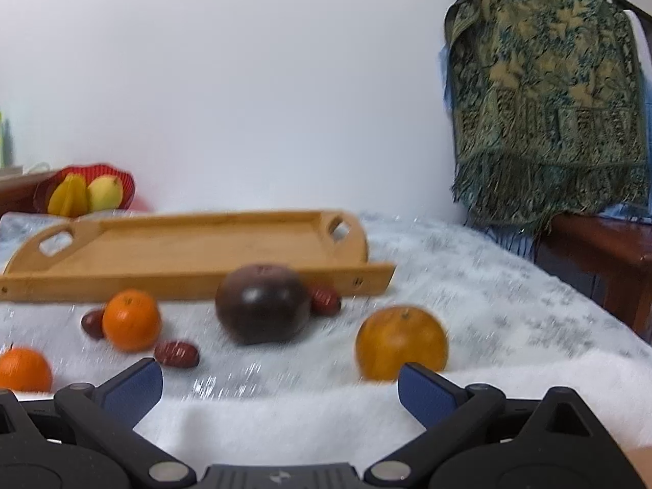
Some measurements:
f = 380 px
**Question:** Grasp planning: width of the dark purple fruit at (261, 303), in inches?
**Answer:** roughly 2.4 inches

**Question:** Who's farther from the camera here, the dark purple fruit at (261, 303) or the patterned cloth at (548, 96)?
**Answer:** the patterned cloth

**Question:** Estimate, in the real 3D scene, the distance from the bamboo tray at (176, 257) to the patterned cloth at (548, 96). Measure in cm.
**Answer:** roughly 81.8 centimetres

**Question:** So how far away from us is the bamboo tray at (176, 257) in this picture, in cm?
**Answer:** roughly 39.2 centimetres

